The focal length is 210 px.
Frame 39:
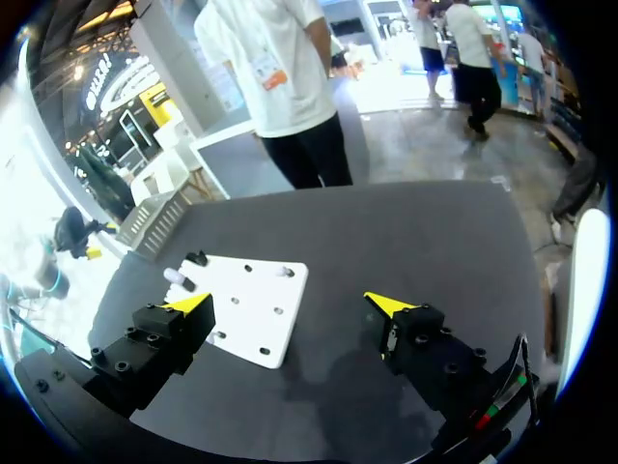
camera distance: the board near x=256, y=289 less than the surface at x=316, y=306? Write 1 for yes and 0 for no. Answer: 0
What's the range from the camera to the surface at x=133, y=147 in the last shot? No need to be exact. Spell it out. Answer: three hundred eighty-five centimetres
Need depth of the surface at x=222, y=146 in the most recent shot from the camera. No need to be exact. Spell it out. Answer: one hundred fifty-six centimetres
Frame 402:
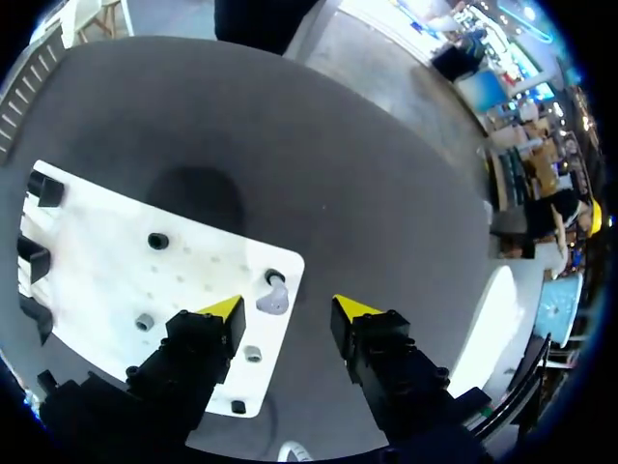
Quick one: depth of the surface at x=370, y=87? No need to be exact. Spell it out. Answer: one hundred twelve centimetres
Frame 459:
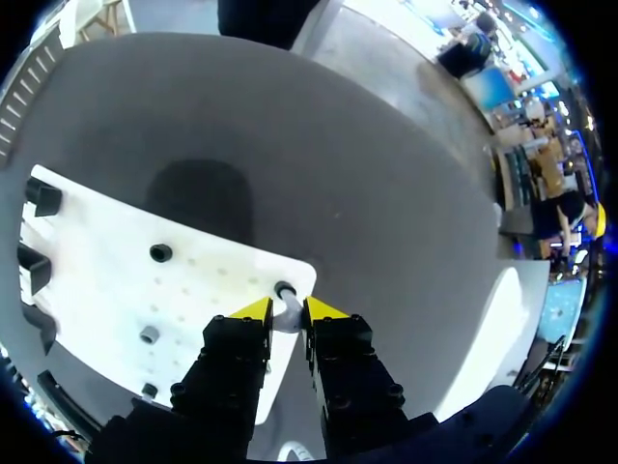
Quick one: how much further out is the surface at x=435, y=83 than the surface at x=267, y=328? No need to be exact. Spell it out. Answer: one hundred twenty-one centimetres
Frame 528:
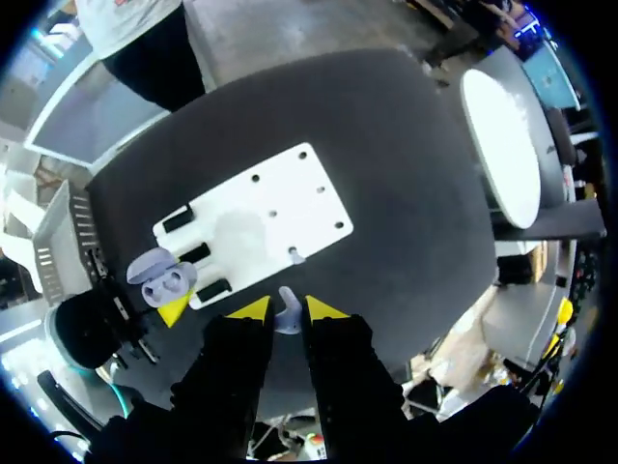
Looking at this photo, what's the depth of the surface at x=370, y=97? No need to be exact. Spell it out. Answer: thirty-one centimetres
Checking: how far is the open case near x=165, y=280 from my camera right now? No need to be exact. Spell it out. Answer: thirteen centimetres
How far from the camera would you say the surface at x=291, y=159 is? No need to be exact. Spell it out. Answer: thirty centimetres
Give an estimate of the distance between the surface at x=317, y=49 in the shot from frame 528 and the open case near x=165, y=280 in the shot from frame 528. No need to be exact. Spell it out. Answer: one hundred fifty-eight centimetres
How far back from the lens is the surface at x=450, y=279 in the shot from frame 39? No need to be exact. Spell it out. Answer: twenty centimetres
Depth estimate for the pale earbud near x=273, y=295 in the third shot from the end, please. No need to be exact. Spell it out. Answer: eleven centimetres
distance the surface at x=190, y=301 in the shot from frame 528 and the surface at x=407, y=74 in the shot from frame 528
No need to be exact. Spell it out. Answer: sixty-three centimetres
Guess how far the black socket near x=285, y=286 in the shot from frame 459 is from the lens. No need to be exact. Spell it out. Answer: twelve centimetres
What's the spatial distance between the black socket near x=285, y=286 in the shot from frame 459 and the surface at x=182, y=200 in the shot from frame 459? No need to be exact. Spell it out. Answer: nine centimetres
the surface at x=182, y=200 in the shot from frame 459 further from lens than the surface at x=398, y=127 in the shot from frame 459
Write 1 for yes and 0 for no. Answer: 0
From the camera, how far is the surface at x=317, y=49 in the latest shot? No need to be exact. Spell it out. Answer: one hundred four centimetres
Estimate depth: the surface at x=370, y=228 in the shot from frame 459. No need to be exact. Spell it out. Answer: fifteen centimetres
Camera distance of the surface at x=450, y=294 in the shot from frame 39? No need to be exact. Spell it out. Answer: nineteen centimetres
